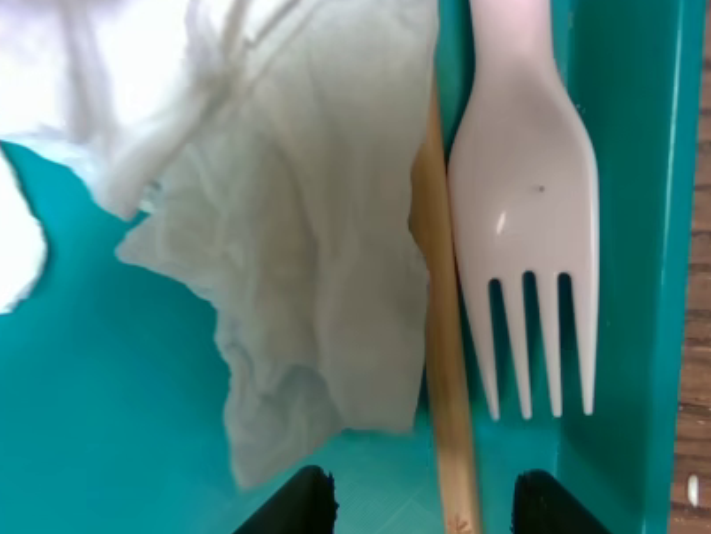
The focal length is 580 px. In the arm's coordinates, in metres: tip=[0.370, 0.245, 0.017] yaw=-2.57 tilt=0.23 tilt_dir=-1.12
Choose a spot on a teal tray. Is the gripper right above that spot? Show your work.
Teal tray: at (75, 469)
Spot straight below the gripper: (417, 449)
Error right in the image ≈ -0.068 m
Error up in the image ≈ -0.005 m
Image right, in the arm's axes = (cos(yaw), sin(yaw)) = (cos(-2.57), sin(-2.57)) = (-0.841, -0.541)
Image up, in the arm's axes = (-sin(yaw), cos(yaw)) = (0.541, -0.841)
Move = error right * image right + error up * image up = -0.068 * (-0.841, -0.541) + (-0.005) * (0.541, -0.841) = (0.054, 0.041) m
Target = tip + move = (0.370, 0.245) + (0.054, 0.041) = (0.424, 0.286) m
Length of the move = sqrt(0.054^2 + 0.041^2) = 0.068 m
Lined up (within 0.02 m)? 0.068 >= 0.02, so no
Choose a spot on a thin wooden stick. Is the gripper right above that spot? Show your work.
Thin wooden stick: at (448, 398)
Spot straight below the gripper: (417, 449)
Error right in the image ≈ 0.006 m
Error up in the image ≈ 0.014 m
Image right, in the arm's axes = (cos(yaw), sin(yaw)) = (cos(-2.57), sin(-2.57)) = (-0.841, -0.541)
Image up, in the arm's axes = (-sin(yaw), cos(yaw)) = (0.541, -0.841)
Move = error right * image right + error up * image up = 0.006 * (-0.841, -0.541) + 0.014 * (0.541, -0.841) = (0.003, -0.015) m
Target = tip + move = (0.370, 0.245) + (0.003, -0.015) = (0.373, 0.230) m
Length of the move = sqrt(0.003^2 + (-0.015)^2) = 0.015 m
Lined up (within 0.02 m)? 0.015 < 0.02, so yes
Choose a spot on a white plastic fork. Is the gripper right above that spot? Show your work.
White plastic fork: at (524, 239)
Spot straight below the gripper: (417, 449)
Error right in the image ≈ 0.017 m
Error up in the image ≈ 0.043 m
Image right, in the arm's axes = (cos(yaw), sin(yaw)) = (cos(-2.57), sin(-2.57)) = (-0.841, -0.541)
Image up, in the arm's axes = (-sin(yaw), cos(yaw)) = (0.541, -0.841)
Move = error right * image right + error up * image up = 0.017 * (-0.841, -0.541) + 0.043 * (0.541, -0.841) = (0.009, -0.045) m
Target = tip + move = (0.370, 0.245) + (0.009, -0.045) = (0.379, 0.200) m
Length of the move = sqrt(0.009^2 + (-0.045)^2) = 0.046 m
Lined up (within 0.02 m)? 0.046 >= 0.02, so no
